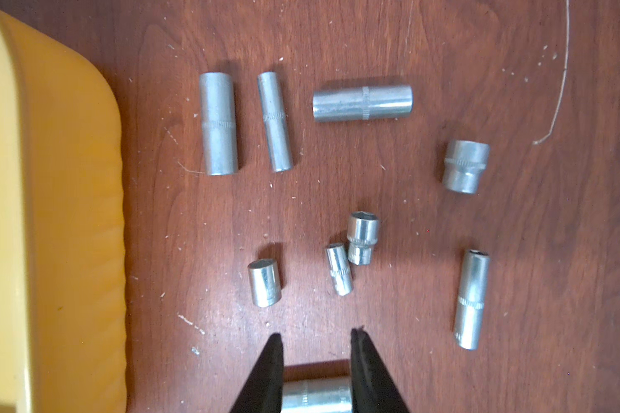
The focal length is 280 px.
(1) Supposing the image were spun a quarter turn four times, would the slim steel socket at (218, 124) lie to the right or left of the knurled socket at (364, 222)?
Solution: left
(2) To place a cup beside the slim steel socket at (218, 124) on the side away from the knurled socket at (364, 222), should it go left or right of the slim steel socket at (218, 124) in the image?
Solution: left
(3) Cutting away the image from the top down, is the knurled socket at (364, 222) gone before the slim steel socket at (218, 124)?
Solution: no
